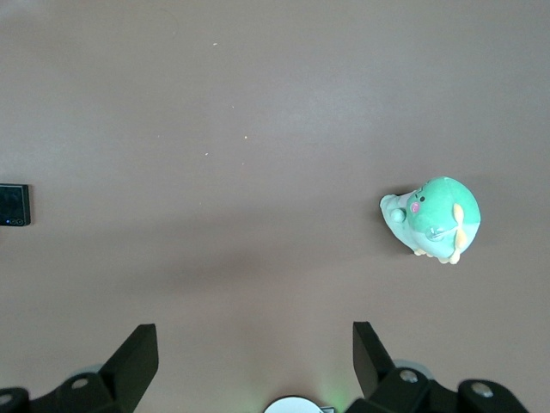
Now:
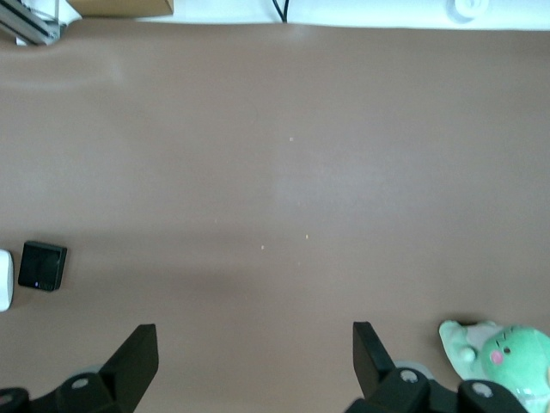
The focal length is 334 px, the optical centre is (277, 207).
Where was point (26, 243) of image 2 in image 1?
out of view
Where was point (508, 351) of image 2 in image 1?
[423, 199]
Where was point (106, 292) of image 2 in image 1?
[73, 219]
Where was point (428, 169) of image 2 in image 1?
[351, 53]
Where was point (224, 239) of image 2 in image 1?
[170, 152]
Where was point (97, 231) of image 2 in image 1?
[52, 165]
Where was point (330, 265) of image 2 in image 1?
[272, 161]
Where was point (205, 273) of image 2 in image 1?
[159, 186]
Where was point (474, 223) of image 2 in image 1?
[402, 99]
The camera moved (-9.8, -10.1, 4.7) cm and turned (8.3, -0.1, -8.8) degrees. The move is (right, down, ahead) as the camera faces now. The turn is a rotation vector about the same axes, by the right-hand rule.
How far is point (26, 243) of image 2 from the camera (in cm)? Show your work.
Same point in image 1: out of view, so can't triangulate
Depth ≈ 60.0 cm
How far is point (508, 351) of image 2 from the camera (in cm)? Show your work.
Same point in image 1: (423, 199)
Lens distortion: small
Without the rotation = (423, 199) rotated by (-8.3, 0.1, 8.8) degrees = (421, 270)
Shift in x = 421 - 508 = -87 px
Pixels from centre = 421 - 277 = 144 px
Depth = (focal length × move right - pixels from centre × move ahead) / shift = (334 × (-9.8) - 144 × 4.7) / (-87) = (-3273.2 - 676.8) / (-87) = -3950 / (-87) = 45.4 cm
